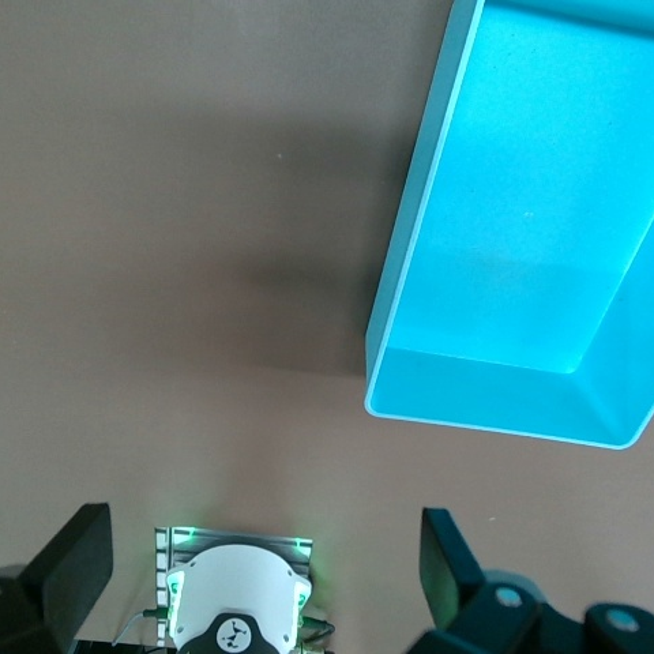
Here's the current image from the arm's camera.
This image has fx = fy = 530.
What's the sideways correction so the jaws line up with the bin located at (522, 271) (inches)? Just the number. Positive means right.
+8.4
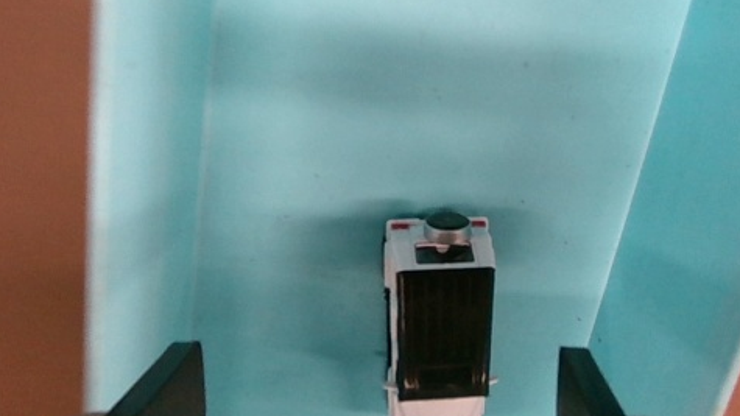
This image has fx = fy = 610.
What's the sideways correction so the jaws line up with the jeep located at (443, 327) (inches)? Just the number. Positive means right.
+0.8
